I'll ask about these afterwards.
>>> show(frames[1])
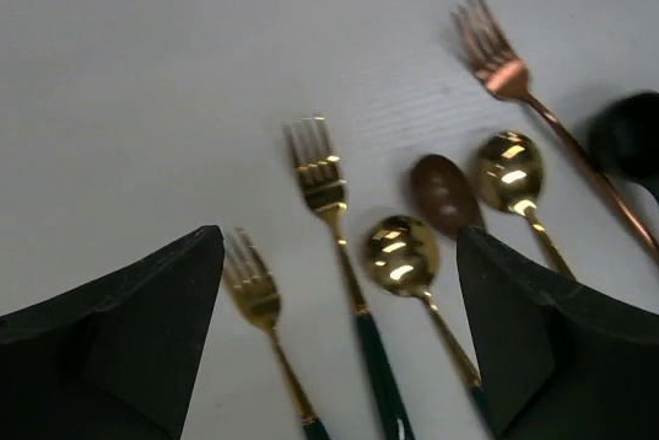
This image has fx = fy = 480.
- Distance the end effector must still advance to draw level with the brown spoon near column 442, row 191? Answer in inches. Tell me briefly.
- Around 2.9 inches forward.
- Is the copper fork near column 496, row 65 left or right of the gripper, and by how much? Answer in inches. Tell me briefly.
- Approximately 3.4 inches right.
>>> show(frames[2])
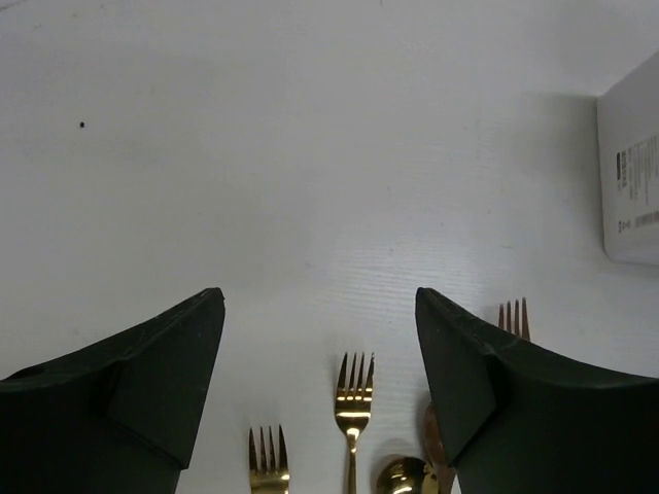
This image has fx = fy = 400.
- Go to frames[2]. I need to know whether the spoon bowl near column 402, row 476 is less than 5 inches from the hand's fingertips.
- No.
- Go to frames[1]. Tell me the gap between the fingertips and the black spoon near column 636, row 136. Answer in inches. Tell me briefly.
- Something like 7.5 inches.
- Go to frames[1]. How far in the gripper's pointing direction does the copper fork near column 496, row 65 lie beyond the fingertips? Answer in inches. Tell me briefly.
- Around 5.5 inches to go.
